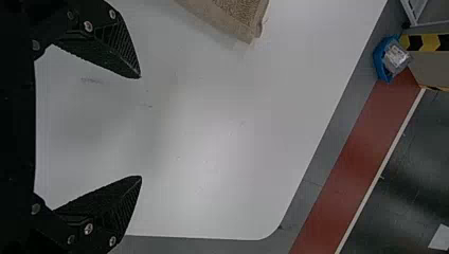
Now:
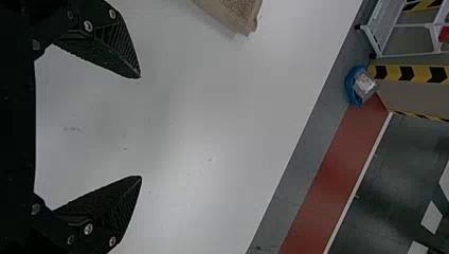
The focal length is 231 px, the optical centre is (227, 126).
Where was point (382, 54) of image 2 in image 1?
[417, 22]
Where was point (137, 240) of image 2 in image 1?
[163, 212]
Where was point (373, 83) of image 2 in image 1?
[405, 55]
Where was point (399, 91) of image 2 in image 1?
[436, 64]
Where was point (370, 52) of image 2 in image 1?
[403, 20]
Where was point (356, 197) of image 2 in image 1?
[381, 178]
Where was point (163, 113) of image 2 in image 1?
[189, 66]
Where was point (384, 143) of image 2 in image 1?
[414, 122]
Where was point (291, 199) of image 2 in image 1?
[313, 180]
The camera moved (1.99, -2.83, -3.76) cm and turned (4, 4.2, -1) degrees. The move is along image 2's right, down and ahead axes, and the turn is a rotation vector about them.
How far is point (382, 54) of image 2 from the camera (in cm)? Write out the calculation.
Match in image 1: (417, 22)
Lens distortion: small
With the camera's turn undone = (417, 22) rotated by (-4, -4.2, 1) degrees = (387, 49)
Shift in x = 387 - 382 = 5 px, too small to triangulate
Depth by eye: about 197.4 cm
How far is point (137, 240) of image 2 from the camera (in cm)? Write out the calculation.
Match in image 1: (163, 212)
Lens distortion: small
With the camera's turn undone = (163, 212) rotated by (-4, -4.2, 1) degrees = (140, 232)
Shift in y = 232 - 240 = -8 px, too small to triangulate
Depth by eye: about 27.6 cm
